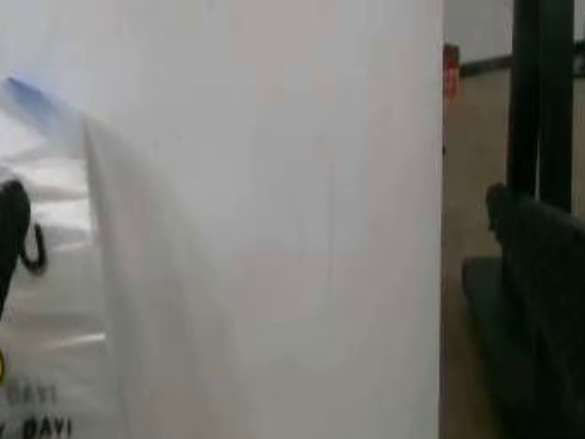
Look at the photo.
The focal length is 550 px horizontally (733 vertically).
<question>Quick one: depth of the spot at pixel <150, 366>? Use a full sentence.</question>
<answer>The spot at pixel <150, 366> has a depth from the camera of 0.555 m.</answer>
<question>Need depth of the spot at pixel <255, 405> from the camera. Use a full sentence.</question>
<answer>Relative to the camera, the spot at pixel <255, 405> sits at a depth of 0.599 m.</answer>
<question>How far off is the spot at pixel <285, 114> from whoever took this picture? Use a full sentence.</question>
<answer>The distance between the lens and the spot at pixel <285, 114> is 0.533 m.</answer>
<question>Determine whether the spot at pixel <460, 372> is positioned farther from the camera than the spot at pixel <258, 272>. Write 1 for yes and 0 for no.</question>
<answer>1</answer>
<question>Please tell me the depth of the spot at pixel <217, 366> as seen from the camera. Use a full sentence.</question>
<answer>The spot at pixel <217, 366> sits 0.576 m from the camera.</answer>
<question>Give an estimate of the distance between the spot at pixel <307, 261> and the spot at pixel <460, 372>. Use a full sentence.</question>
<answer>The distance of the spot at pixel <307, 261> from the spot at pixel <460, 372> is about 0.613 m.</answer>
